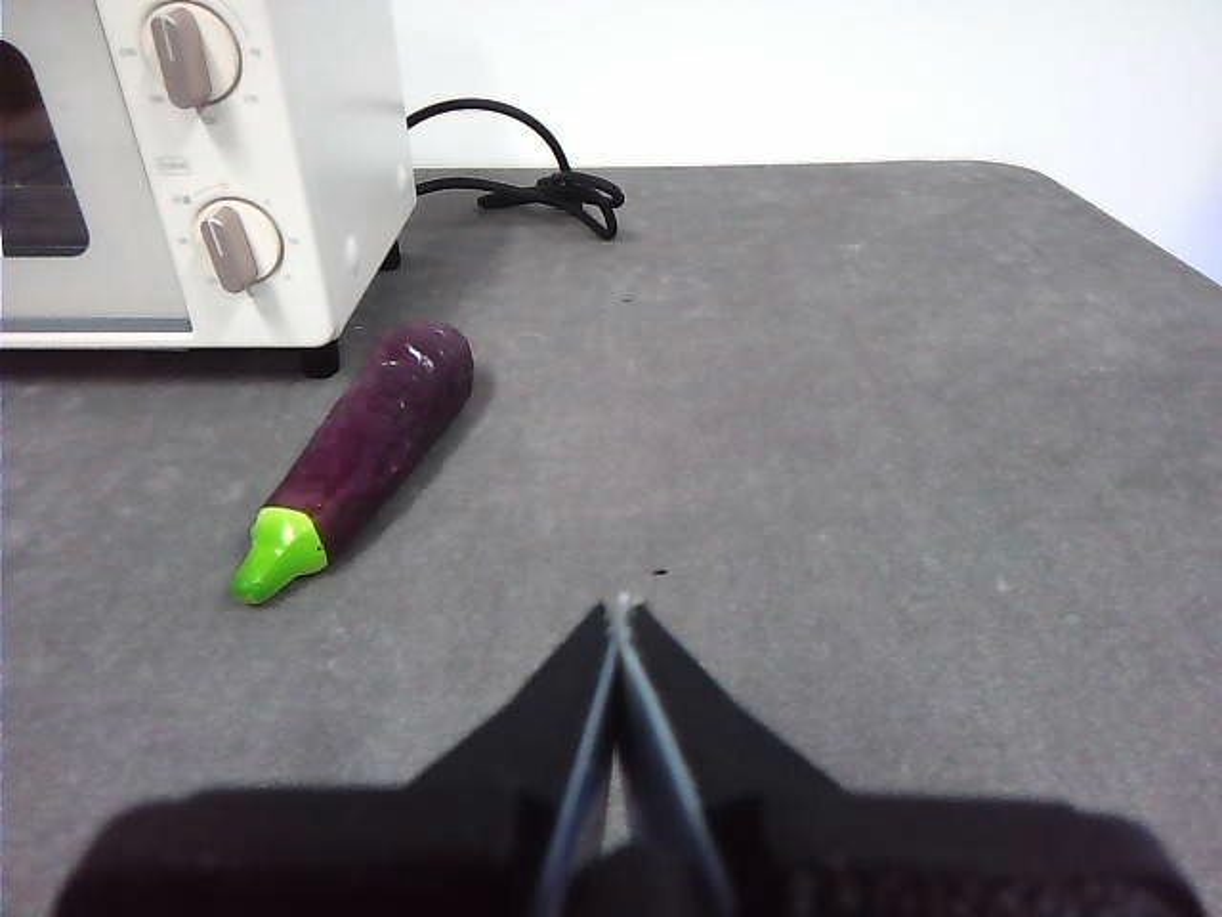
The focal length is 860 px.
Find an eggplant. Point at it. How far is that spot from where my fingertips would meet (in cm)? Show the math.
Where the fingertips would meet: at (625, 622), depth ≈ 13.4 cm
Eggplant: at (363, 453), depth ≈ 32.8 cm
Forward = object depth - fingertip depth = 32.8 - 13.4 = 19.4 cm
Right of the fingertips ≈ -10.0 cm
Down from the fingertips ≈ -2.7 cm
Straight-line distance = √(forward² + right² + down²) = √(19.4² + (-10.0)² + (-2.7)²) = 22.0 cm
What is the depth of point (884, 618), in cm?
30.0
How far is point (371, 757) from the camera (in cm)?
24.9
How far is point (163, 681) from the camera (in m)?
0.271
